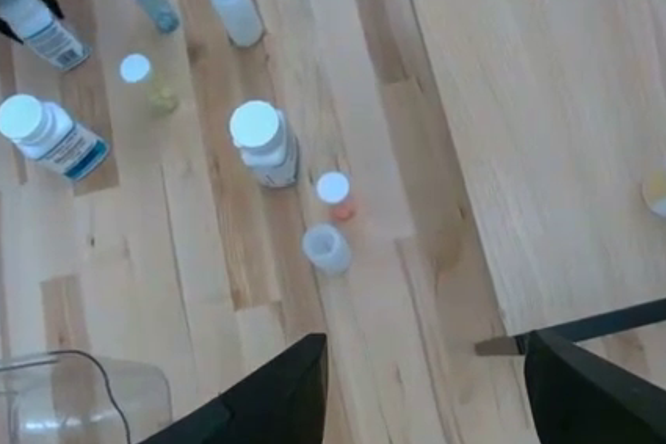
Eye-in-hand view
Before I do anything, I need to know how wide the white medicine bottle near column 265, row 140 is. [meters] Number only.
0.046
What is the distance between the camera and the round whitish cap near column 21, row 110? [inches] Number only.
16.2
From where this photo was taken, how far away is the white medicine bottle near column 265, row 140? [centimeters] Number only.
39.6
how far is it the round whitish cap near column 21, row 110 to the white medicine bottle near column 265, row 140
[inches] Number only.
8.2
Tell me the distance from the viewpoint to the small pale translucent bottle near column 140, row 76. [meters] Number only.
0.436
